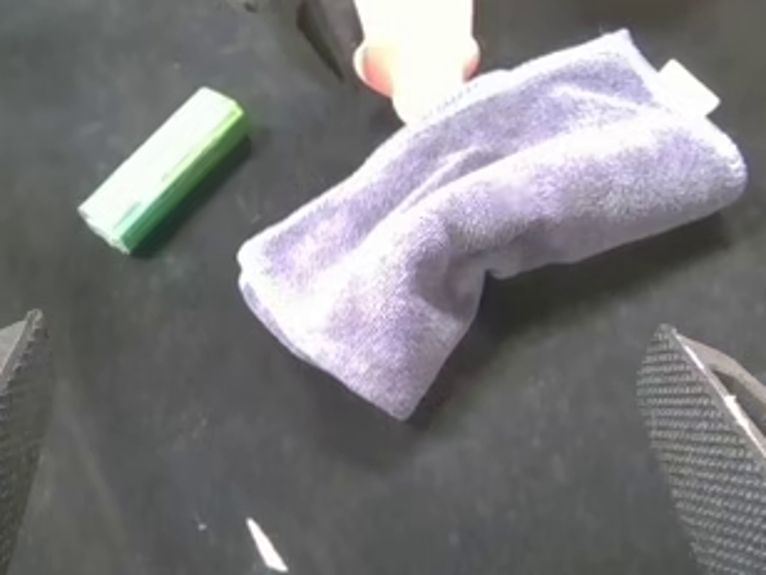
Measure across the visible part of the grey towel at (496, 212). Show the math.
True size ≈ 16.0 cm
Edges: (292, 347), (667, 99)
Size in pixels = √((667 - 292)² + (347 - 99)²) = 450 px
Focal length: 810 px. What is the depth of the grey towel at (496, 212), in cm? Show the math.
Depth = focal length · true size / size in pixels = 810 · 16.0 / 450 = 28.8 cm
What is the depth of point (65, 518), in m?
0.30
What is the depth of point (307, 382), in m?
0.30
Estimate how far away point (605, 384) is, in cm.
27.3
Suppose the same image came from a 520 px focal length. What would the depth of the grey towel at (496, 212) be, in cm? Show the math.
Depth = focal length · true size / size in pixels = 520 · 16.0 / 450 = 18.5 cm
